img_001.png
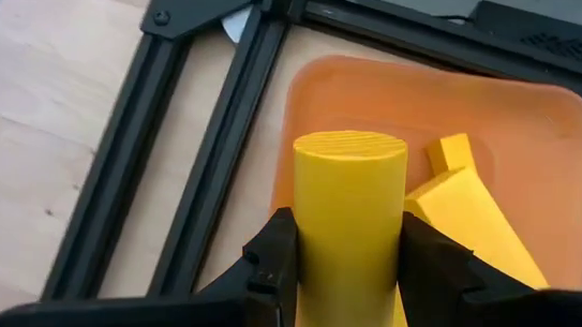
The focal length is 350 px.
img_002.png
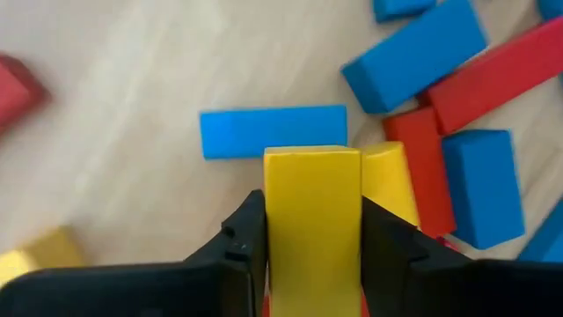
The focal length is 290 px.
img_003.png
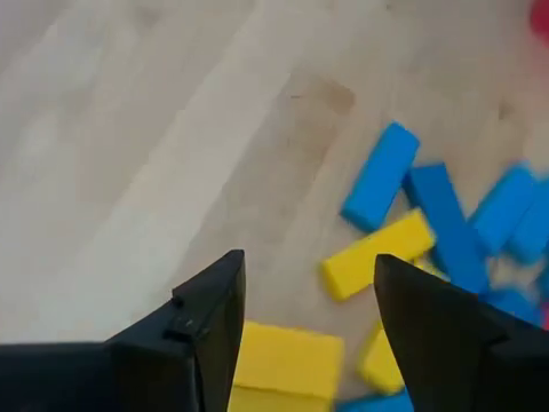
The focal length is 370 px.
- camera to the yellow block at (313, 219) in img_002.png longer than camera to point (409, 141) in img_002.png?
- No
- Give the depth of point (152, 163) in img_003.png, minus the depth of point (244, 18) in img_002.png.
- 0.067 m
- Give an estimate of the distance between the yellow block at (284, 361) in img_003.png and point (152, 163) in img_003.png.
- 0.132 m
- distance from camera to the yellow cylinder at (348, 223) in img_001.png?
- 0.080 m
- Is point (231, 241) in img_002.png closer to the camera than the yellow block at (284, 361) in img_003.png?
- Yes
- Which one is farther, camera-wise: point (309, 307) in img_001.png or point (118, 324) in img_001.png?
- Point (309, 307) in img_001.png
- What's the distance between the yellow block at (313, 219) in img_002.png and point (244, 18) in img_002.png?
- 0.117 m
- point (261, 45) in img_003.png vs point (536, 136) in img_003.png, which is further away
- Point (536, 136) in img_003.png
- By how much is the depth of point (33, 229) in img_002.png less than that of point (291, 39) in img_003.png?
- 0.115 m
